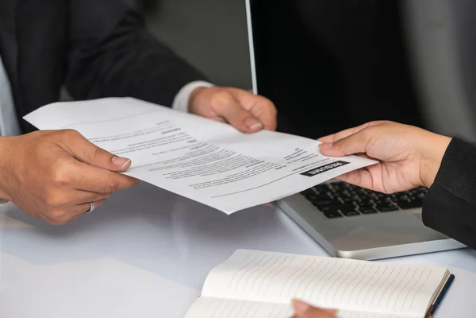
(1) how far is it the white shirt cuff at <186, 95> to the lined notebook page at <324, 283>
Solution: Between the white shirt cuff at <186, 95> and the lined notebook page at <324, 283>, the distance is 495 millimeters.
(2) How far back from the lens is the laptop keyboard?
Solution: From the viewpoint of this photo, the laptop keyboard is 950 millimeters away.
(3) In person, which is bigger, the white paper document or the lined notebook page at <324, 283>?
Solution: Regardless of how they appear in the image, the bigger of the white paper document and the lined notebook page at <324, 283> is the white paper document.
